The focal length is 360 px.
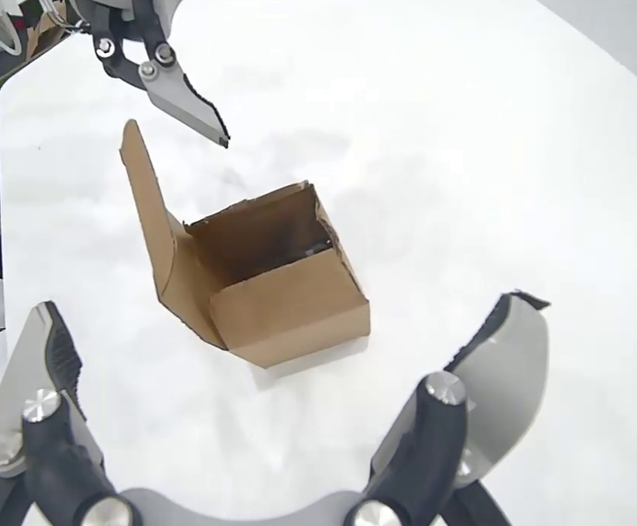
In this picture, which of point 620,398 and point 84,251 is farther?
point 84,251

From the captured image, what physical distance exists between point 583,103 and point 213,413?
0.37 m

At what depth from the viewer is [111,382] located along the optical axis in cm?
27.7

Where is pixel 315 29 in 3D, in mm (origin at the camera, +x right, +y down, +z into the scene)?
(-6, -249, 397)

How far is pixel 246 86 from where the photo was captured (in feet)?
1.25

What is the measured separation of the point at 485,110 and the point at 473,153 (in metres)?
0.04

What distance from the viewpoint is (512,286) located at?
264 mm

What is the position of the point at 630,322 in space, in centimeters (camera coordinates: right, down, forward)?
(19.2, 3.7, 24.5)

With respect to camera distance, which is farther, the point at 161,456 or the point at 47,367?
the point at 161,456

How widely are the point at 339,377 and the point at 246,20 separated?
412mm

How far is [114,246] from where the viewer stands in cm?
33.0

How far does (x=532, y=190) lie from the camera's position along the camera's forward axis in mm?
289

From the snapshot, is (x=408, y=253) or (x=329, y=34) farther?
(x=329, y=34)

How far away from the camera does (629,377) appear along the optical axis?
233 millimetres

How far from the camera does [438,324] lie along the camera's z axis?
26.1 centimetres

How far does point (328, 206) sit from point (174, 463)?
234 mm

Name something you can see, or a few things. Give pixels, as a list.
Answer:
- carton [283,272]

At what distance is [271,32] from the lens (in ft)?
1.33
